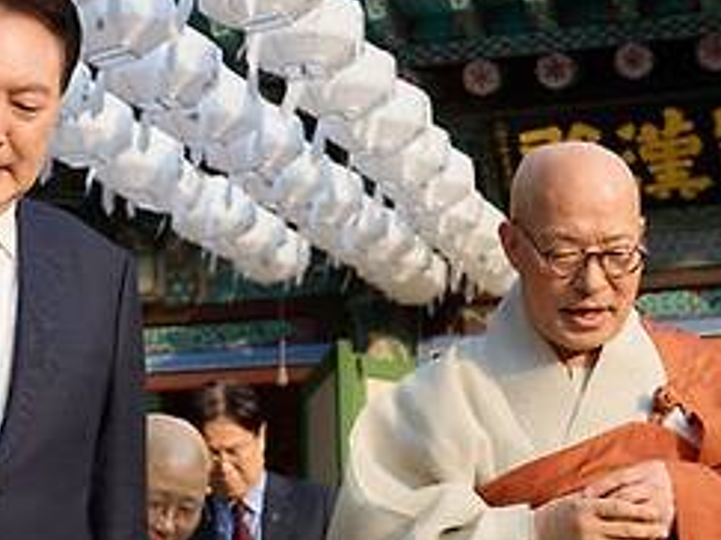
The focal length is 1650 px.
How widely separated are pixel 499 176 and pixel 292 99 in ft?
10.1

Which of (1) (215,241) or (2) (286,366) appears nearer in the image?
(1) (215,241)

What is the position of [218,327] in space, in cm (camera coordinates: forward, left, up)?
(905, 78, -32)

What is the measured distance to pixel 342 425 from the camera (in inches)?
304

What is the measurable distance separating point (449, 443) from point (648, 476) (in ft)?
1.32

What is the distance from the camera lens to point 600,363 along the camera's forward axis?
308 cm

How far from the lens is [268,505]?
503 cm

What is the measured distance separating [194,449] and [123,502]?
1904 millimetres

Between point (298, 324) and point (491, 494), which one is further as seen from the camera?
point (298, 324)

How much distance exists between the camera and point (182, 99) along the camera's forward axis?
554 centimetres

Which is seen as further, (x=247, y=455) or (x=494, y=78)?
(x=494, y=78)

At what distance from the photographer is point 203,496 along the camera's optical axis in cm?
416

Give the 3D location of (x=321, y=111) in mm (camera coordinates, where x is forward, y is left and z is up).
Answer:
(5789, 136, 555)

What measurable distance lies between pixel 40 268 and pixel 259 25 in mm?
2988

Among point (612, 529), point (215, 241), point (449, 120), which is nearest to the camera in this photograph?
point (612, 529)

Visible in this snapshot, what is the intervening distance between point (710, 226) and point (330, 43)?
3711 millimetres

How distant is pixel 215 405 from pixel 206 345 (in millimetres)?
4053

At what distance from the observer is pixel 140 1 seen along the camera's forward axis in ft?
16.5

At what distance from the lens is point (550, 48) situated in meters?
8.01

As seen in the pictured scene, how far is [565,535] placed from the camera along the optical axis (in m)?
2.79

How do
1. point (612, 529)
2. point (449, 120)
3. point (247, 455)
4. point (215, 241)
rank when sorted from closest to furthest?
point (612, 529), point (247, 455), point (215, 241), point (449, 120)

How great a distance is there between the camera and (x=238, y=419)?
5.04 m

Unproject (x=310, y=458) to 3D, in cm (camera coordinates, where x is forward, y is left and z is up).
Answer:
(876, 27, -100)
